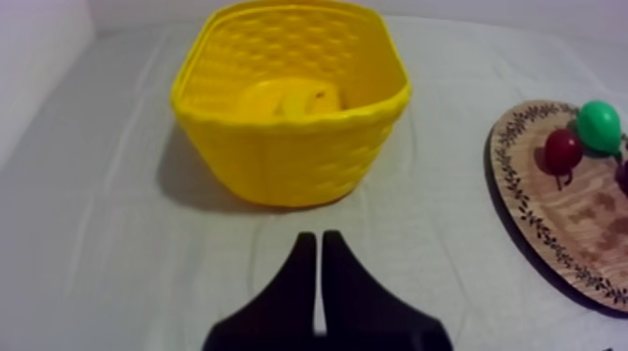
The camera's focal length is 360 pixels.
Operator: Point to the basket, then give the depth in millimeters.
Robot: [280, 159], 265 millimetres
